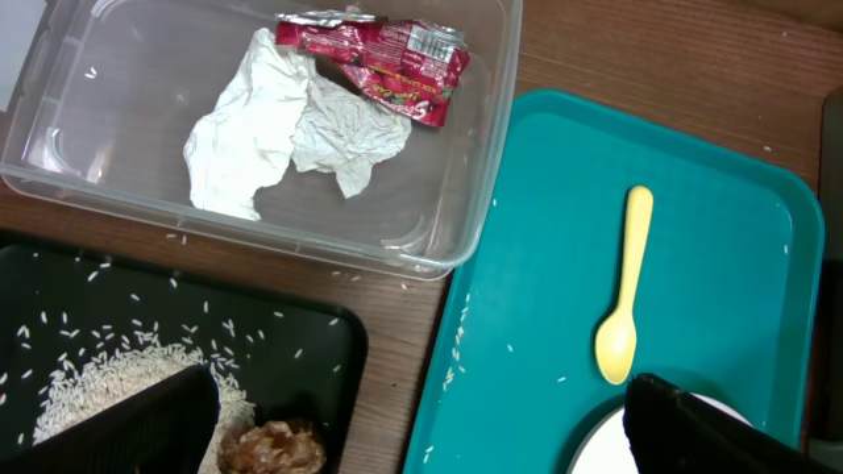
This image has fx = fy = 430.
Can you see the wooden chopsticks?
nope
